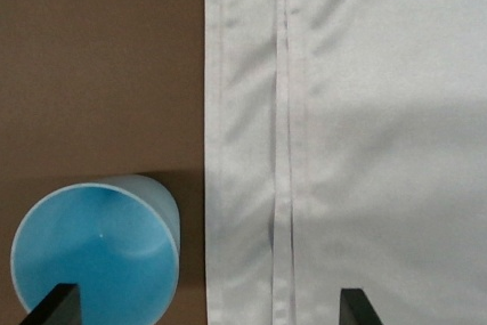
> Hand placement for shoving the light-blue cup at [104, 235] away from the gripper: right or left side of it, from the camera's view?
Right
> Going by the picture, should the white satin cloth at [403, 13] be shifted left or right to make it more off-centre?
Right
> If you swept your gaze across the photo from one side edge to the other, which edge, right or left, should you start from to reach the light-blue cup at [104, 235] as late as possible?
Right
